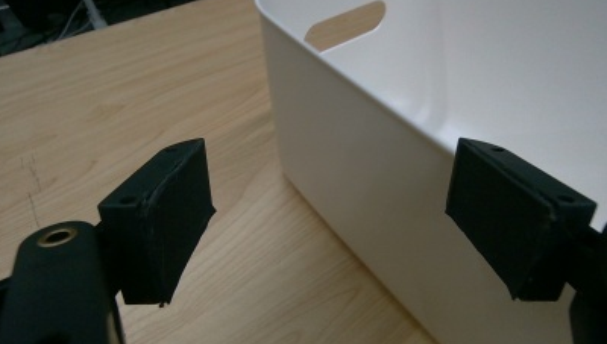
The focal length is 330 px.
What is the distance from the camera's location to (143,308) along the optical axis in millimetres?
221

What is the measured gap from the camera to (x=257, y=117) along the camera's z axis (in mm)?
335

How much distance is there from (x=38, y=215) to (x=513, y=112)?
396 millimetres

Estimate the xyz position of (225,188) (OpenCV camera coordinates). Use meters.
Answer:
(-0.066, 0.014, 0.282)

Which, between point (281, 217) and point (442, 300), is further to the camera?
point (281, 217)

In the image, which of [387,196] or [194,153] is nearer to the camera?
[194,153]

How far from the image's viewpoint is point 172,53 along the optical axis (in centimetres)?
40.9

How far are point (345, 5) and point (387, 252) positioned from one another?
0.169m

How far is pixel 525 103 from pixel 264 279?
0.246 meters

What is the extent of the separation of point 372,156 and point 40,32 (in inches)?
84.45

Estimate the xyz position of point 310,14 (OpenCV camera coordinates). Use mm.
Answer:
(5, -103, 214)

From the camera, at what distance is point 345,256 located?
9.54 inches

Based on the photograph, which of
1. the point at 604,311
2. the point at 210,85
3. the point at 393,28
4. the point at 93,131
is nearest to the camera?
the point at 604,311

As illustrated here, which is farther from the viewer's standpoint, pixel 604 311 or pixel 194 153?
pixel 194 153

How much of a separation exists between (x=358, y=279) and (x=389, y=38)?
0.191 m

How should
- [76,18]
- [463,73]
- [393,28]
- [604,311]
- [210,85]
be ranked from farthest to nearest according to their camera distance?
1. [76,18]
2. [210,85]
3. [463,73]
4. [393,28]
5. [604,311]

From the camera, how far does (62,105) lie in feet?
1.142

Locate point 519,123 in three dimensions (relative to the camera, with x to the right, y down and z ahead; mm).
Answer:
(182, -41, 270)

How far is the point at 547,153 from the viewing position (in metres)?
0.265

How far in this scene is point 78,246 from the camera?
63mm

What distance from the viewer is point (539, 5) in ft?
0.739

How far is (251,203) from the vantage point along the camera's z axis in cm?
27.2

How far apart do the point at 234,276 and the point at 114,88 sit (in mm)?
265
